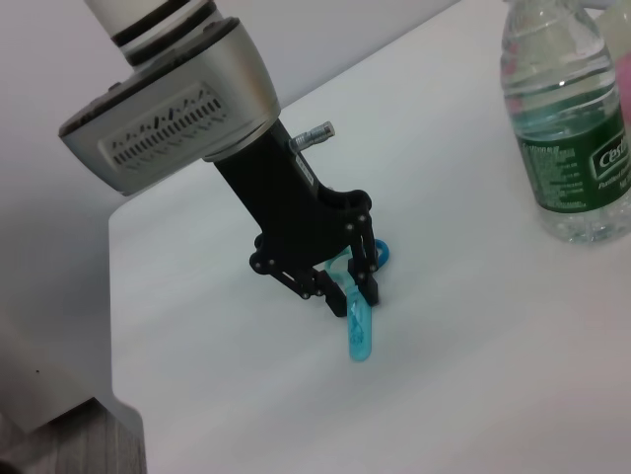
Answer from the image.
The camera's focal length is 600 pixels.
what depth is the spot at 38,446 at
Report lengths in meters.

Approximately 1.850 m.

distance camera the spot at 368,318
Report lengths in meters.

Close to 0.411 m.

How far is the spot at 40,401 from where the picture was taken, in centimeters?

Roughly 176.8 cm.

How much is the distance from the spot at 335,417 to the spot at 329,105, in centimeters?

49.8 cm

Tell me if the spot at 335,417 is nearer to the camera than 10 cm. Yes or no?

no

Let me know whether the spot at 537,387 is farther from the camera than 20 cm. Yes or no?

yes

